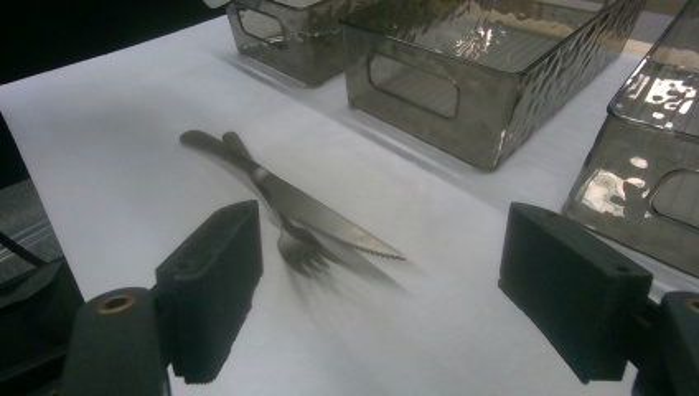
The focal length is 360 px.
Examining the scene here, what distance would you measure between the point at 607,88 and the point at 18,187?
1.68 meters

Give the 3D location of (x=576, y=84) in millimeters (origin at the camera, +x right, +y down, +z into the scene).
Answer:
(192, -95, 300)

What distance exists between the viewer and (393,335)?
0.595 ft

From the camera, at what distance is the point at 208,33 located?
18.93 inches

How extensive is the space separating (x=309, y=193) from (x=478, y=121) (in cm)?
12.6

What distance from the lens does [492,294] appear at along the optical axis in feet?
0.64

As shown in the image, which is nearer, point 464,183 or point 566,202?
point 566,202

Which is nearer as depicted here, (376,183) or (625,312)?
(625,312)

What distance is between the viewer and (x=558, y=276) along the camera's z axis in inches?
3.08

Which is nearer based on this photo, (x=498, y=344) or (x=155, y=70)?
(x=498, y=344)

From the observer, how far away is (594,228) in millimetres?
210

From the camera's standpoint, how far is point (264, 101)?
351 millimetres

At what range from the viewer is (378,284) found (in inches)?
7.97

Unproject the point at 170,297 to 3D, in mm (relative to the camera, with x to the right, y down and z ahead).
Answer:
(-32, 18, 65)

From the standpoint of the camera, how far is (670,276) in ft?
0.63

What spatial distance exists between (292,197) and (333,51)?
17.5cm

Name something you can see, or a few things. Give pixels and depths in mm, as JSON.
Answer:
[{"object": "knife", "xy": [314, 207], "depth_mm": 248}]

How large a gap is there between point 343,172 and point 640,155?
0.18 metres
